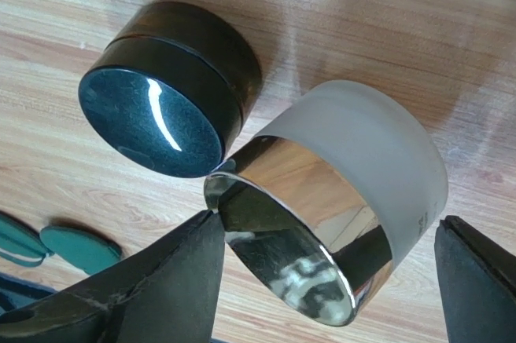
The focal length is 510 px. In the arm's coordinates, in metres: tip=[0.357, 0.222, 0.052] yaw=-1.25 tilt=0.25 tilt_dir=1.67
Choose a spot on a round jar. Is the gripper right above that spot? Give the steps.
Round jar: at (345, 214)
Where the gripper would land: (331, 223)
Offset right in the picture ≈ 0.007 m
Offset up in the picture ≈ 0.024 m
Picture right, in the arm's axes = (cos(yaw), sin(yaw)) = (cos(-1.25), sin(-1.25)) = (0.315, -0.949)
Picture up, in the arm's axes = (-sin(yaw), cos(yaw)) = (0.949, 0.315)
Move = offset right × picture right + offset up × picture up = 0.007 × (0.315, -0.949) + 0.024 × (0.949, 0.315) = (0.025, 0.001) m
Goal = tip + move = (0.357, 0.222) + (0.025, 0.001) = (0.382, 0.223) m
Distance to move = √(0.025² + 0.001²) = 0.025 m
Lined up (within 0.02 m)? 0.025 ≥ 0.02, so no
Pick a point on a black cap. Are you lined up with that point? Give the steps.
Black cap: at (174, 102)
Where the gripper would land: (331, 223)
Offset right in the picture ≈ -0.043 m
Offset up in the picture ≈ 0.034 m
Picture right, in the arm's axes = (cos(yaw), sin(yaw)) = (cos(-1.25), sin(-1.25)) = (0.315, -0.949)
Picture up, in the arm's axes = (-sin(yaw), cos(yaw)) = (0.949, 0.315)
Move = offset right × picture right + offset up × picture up = -0.043 × (0.315, -0.949) + 0.034 × (0.949, 0.315) = (0.019, 0.052) m
Goal = tip + move = (0.357, 0.222) + (0.019, 0.052) = (0.376, 0.274) m
Distance to move = √(0.019² + 0.052²) = 0.055 m
Lined up (within 0.02 m)? 0.055 ≥ 0.02, so no
